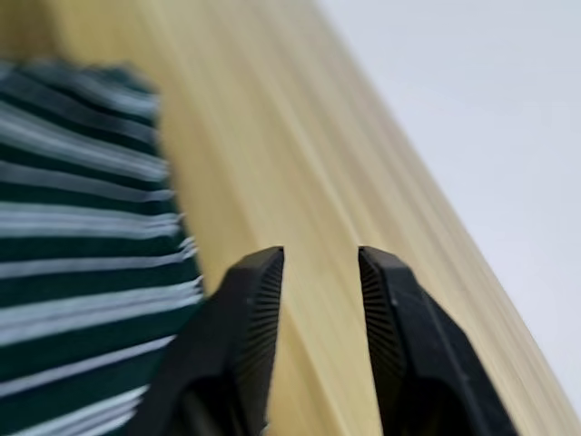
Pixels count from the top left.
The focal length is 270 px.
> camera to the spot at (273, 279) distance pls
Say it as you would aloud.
eighty-two millimetres
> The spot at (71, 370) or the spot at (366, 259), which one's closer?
the spot at (366, 259)
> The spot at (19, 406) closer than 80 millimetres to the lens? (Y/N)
N
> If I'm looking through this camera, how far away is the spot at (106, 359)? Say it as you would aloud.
one hundred thirty-two millimetres
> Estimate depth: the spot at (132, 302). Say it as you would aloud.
one hundred fifty-one millimetres
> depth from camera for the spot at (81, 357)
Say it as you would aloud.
one hundred twenty-six millimetres
